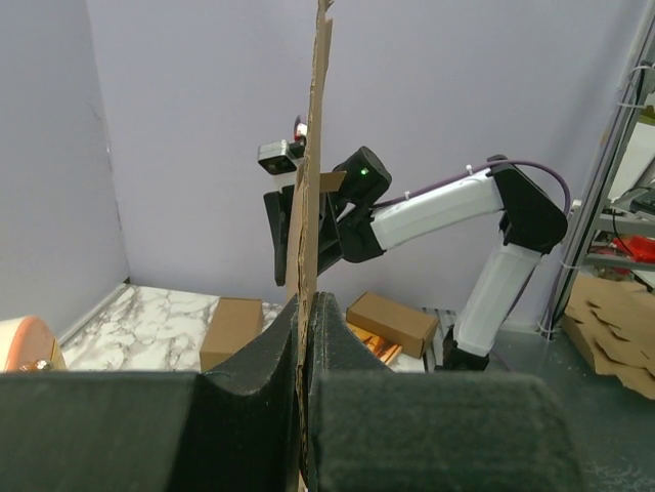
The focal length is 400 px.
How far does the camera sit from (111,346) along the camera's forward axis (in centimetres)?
78.7

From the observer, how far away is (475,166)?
0.82 meters

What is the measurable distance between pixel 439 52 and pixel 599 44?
27.9cm

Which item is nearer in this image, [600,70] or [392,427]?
[392,427]

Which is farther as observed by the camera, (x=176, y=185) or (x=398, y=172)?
(x=176, y=185)

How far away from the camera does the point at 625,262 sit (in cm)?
130.5

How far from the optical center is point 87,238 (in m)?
0.86

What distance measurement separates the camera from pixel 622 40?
70.2 cm

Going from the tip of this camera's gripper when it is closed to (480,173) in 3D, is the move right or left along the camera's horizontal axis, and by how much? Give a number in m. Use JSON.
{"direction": "right", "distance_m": 0.204}

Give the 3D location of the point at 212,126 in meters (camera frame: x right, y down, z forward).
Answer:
(-0.252, -0.264, 0.848)

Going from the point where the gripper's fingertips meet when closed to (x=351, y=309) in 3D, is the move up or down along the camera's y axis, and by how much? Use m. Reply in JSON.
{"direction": "down", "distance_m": 0.109}

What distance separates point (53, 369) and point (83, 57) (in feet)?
2.06

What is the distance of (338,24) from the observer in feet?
2.41

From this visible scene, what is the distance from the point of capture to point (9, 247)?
66.8 centimetres

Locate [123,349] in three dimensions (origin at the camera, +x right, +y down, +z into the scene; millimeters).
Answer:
(-409, 192, 783)

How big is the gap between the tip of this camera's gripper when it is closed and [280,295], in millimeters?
881

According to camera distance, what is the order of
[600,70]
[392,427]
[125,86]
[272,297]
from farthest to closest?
[272,297] > [125,86] > [600,70] > [392,427]

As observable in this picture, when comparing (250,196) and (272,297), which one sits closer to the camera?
(250,196)

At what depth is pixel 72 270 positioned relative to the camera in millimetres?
823

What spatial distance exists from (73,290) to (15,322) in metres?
0.42

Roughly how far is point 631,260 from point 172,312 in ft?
4.66

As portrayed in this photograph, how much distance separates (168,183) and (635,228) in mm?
996

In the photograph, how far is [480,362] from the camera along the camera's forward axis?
2.073 ft

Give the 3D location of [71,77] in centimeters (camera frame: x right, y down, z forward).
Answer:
(-49.6, -33.1, 75.6)

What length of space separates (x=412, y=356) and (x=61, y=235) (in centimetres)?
74.5

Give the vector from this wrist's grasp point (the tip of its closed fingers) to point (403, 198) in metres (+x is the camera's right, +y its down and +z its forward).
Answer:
(0.110, -0.094, 0.423)

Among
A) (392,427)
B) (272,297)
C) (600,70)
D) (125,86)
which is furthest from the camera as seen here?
(272,297)
